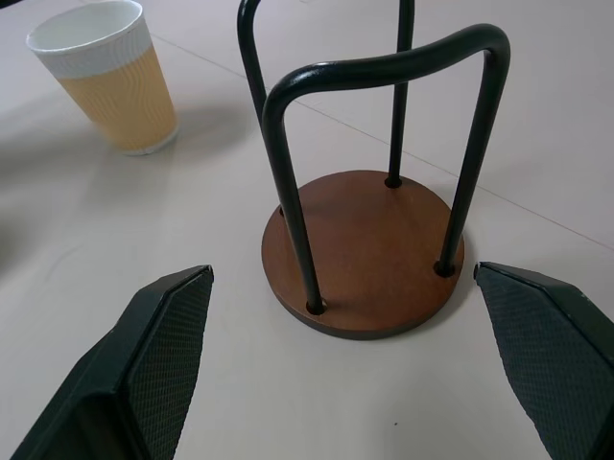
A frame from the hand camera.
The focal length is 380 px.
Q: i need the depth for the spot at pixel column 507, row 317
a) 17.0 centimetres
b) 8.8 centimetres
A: b) 8.8 centimetres
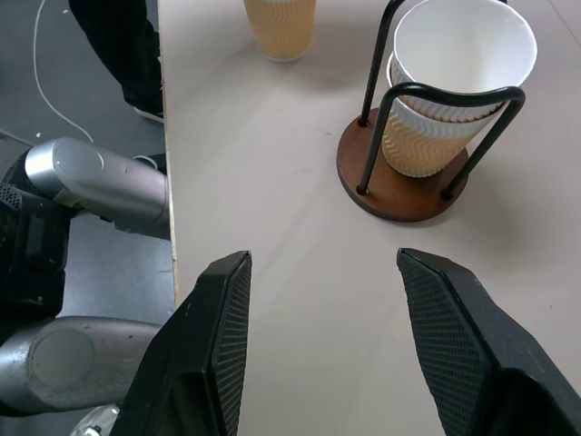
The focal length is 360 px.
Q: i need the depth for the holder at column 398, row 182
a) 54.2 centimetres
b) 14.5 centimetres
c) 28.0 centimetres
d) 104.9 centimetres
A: c) 28.0 centimetres
